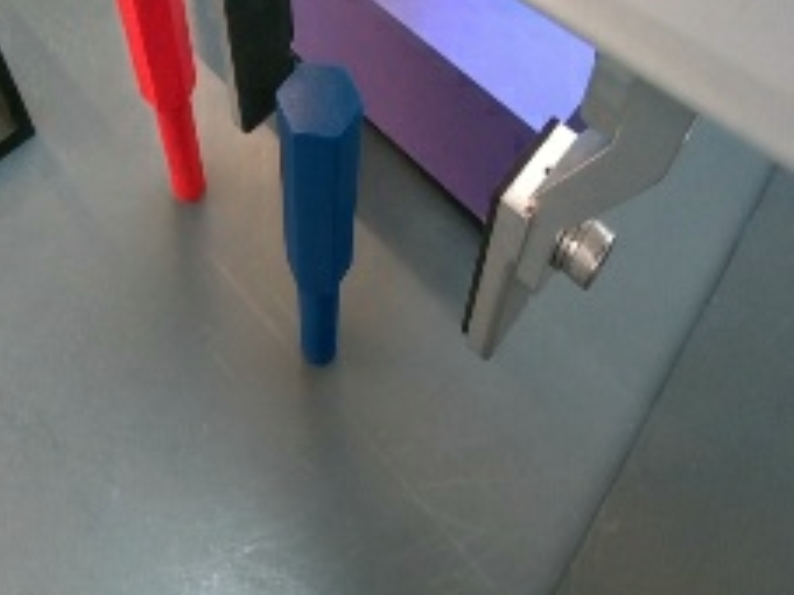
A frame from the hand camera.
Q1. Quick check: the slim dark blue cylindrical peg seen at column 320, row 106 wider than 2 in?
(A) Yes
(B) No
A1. B

